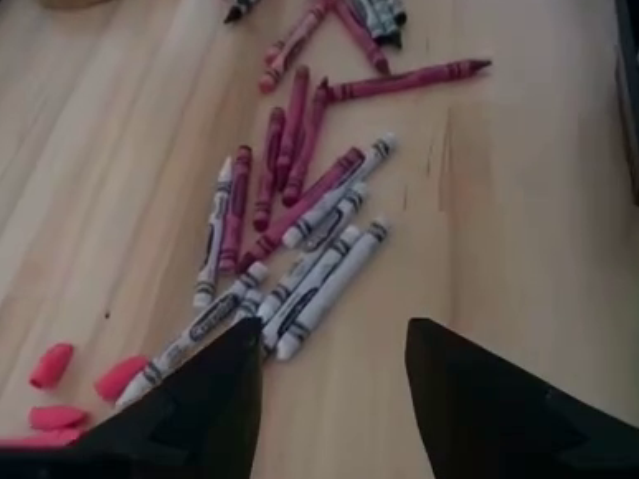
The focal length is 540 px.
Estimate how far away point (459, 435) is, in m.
0.081
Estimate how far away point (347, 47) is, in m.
0.336
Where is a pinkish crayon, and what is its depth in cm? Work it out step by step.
Position in the image: (454, 71)
Edges: (327, 96), (489, 64)
Size in the image = √((489 - 327)² + (96 - 64)²) = 165 px
Physical size ≈ 9.2 cm
Depth = focal length × physical size / size in the image = 540 × 9.2 / 165 = 30.1 cm
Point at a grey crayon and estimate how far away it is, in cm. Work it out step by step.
Position in the image: (218, 311)
Edges: (120, 406), (265, 266)
Size in the image = √((265 - 120)² + (406 - 266)²) = 202 px
Physical size ≈ 9.0 cm
Depth = focal length × physical size / size in the image = 540 × 9.0 / 202 = 24.1 cm
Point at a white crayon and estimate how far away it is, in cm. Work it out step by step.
Position in the image: (362, 250)
Edges: (278, 357), (386, 220)
Size in the image = √((386 - 278)² + (357 - 220)²) = 174 px
Physical size ≈ 8.3 cm
Depth = focal length × physical size / size in the image = 540 × 8.3 / 174 = 25.8 cm
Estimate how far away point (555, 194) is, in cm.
24.9
